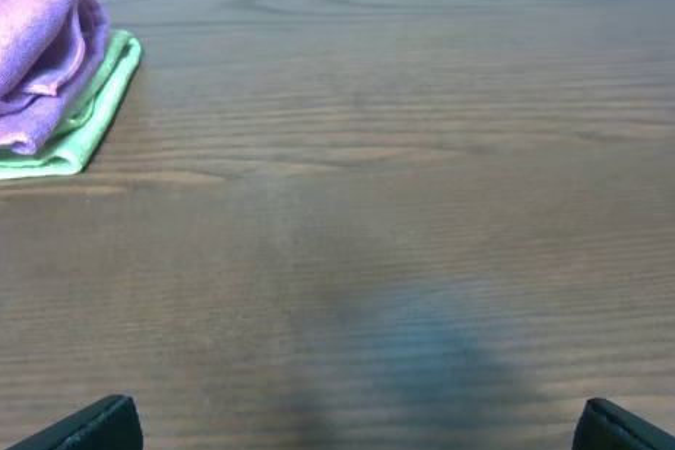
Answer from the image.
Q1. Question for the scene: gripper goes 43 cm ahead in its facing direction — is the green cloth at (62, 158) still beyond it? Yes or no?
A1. No

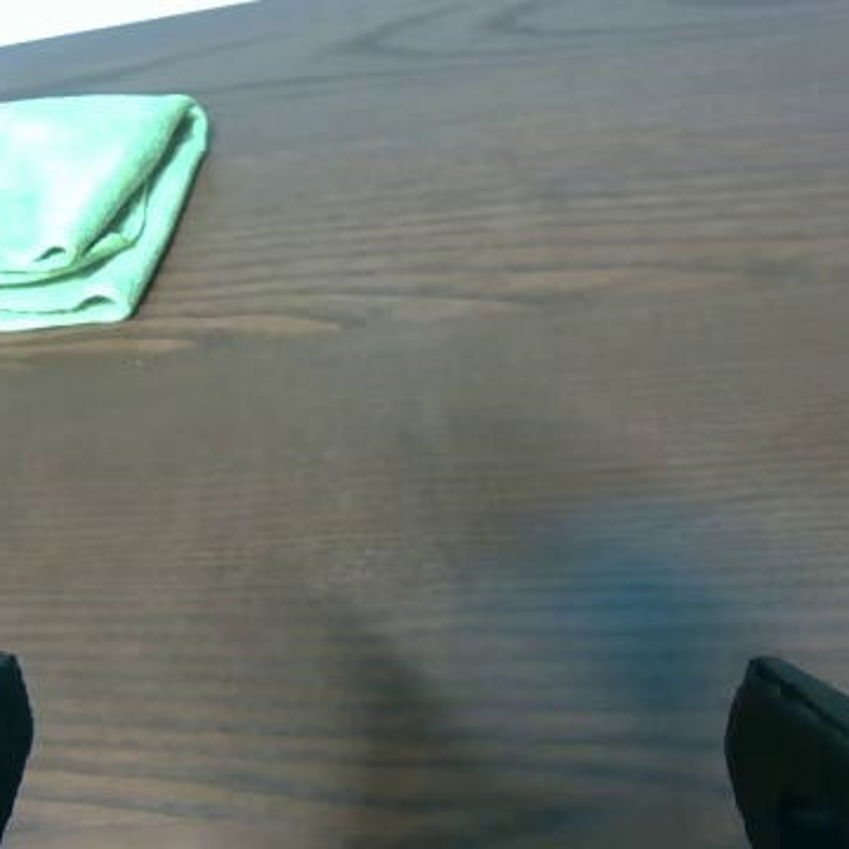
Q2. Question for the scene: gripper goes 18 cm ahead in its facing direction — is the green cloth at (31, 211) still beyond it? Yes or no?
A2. Yes

